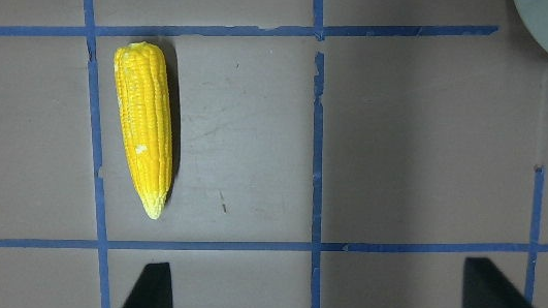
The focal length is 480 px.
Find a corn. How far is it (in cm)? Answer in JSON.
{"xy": [141, 82], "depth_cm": 46.6}
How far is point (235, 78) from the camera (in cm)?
50.1
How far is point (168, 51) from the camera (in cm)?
49.8
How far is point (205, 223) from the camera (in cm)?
52.9
